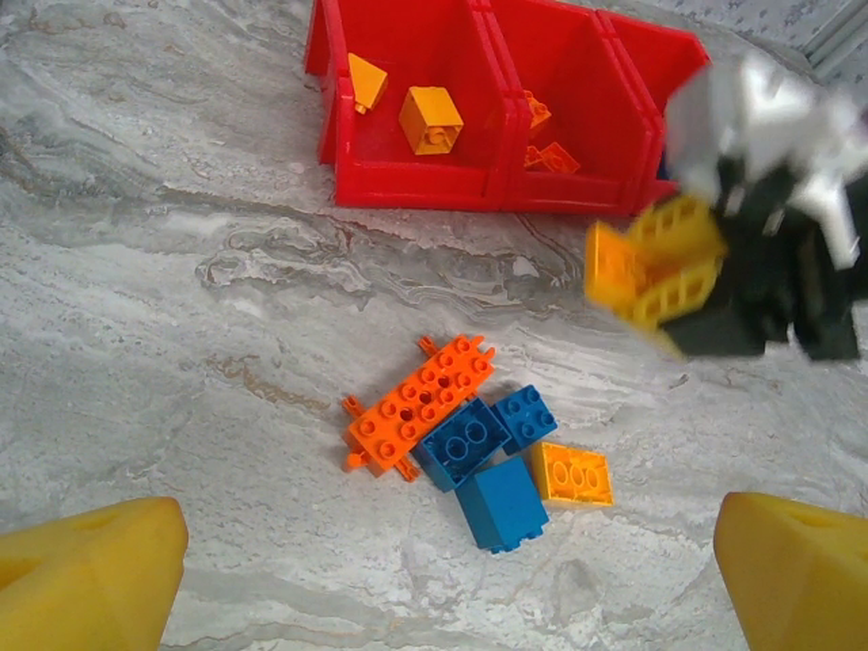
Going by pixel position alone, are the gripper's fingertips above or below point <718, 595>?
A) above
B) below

A)

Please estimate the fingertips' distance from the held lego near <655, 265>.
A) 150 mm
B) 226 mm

B)

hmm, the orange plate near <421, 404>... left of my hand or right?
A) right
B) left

B)

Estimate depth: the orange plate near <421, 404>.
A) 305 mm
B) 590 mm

A)

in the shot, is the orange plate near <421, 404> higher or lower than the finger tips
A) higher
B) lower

A)

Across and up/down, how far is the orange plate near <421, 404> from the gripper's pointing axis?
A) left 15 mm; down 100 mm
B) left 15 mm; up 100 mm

A)

